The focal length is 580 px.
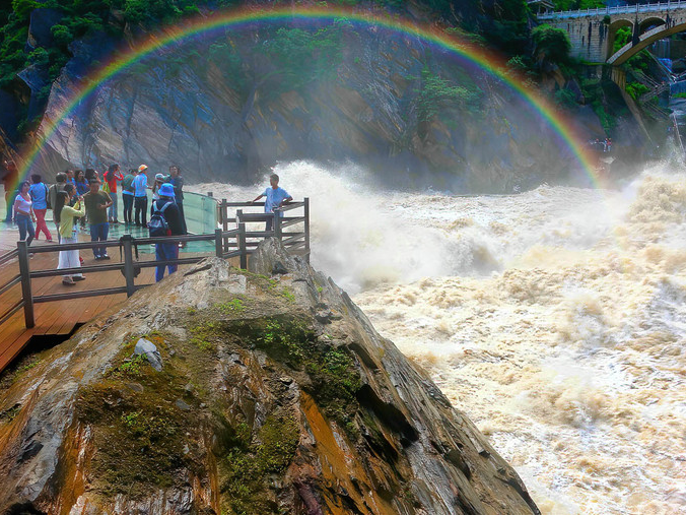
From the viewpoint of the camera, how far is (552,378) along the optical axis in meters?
10.8

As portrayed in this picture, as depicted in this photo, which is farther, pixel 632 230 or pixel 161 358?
pixel 632 230

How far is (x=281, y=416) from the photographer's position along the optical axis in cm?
424

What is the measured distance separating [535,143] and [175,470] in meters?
35.6

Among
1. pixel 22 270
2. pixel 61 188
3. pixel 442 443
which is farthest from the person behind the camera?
pixel 61 188

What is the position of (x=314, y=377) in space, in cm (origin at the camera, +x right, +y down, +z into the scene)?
(-24, 100, 489)

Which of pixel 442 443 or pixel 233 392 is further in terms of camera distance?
pixel 442 443

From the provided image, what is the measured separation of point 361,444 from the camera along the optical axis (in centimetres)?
446

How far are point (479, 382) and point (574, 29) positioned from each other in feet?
141

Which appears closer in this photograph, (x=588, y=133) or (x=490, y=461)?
(x=490, y=461)

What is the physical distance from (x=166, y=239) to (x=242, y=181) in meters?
28.4

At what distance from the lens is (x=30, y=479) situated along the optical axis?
123 inches

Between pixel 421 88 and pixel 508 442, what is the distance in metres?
29.5

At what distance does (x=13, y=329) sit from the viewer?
7111 mm

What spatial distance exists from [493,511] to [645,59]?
65184mm

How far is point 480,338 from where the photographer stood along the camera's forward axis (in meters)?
12.7

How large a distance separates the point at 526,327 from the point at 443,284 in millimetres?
3413

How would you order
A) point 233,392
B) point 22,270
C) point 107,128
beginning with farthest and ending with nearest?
point 107,128, point 22,270, point 233,392

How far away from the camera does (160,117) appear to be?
114 feet

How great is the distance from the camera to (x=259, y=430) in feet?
13.3

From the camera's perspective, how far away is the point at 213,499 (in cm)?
340

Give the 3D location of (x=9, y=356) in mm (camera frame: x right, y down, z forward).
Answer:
(-3496, 1035, 6298)

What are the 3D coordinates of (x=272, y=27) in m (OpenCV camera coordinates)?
(-4.41, -14.41, 36.88)
